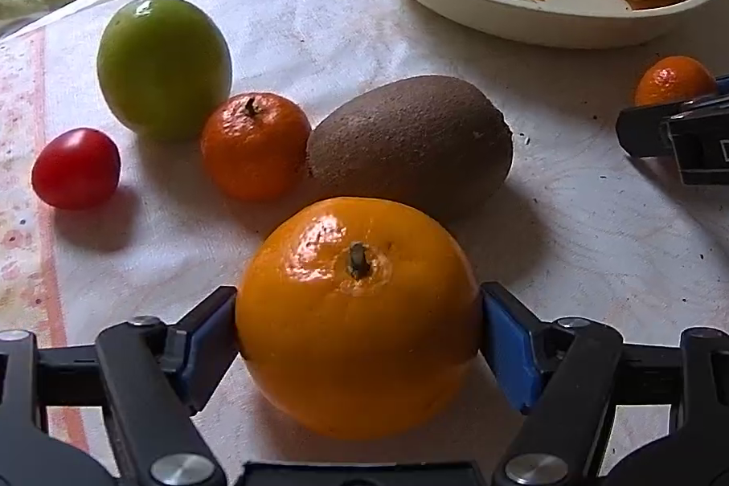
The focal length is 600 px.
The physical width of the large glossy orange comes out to 2.1 in.
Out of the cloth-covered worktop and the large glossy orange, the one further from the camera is the cloth-covered worktop.
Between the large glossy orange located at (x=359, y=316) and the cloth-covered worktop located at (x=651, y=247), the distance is 4.7 in.
